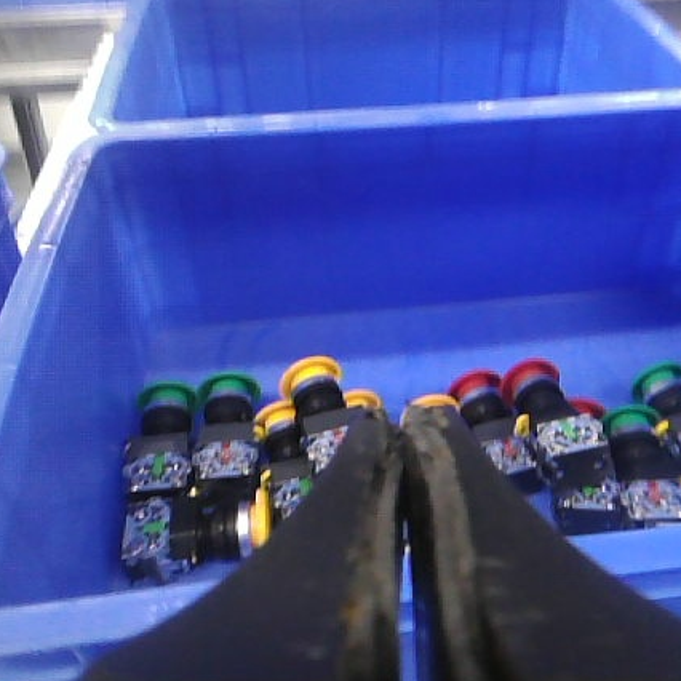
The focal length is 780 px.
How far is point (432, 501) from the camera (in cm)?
9.5
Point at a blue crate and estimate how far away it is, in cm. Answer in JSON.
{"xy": [291, 45], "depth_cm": 78.8}
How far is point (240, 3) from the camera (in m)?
0.758
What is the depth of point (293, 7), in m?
0.766
